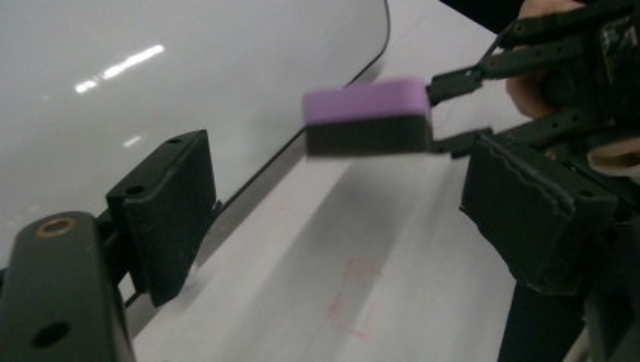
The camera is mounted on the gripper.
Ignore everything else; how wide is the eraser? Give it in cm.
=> 2.9 centimeters
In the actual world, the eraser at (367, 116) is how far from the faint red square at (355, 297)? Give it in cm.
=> 12.7 centimeters
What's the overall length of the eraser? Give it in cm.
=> 5.2 centimeters
